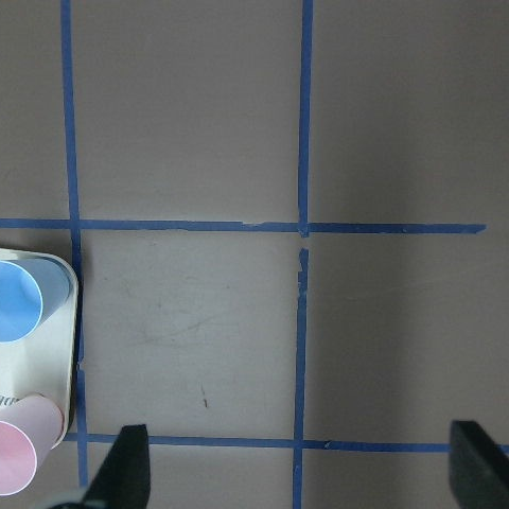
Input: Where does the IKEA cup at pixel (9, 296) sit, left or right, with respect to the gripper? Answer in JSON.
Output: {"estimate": "left"}
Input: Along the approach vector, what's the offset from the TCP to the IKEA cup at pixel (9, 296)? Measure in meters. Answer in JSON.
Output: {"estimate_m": 0.340}
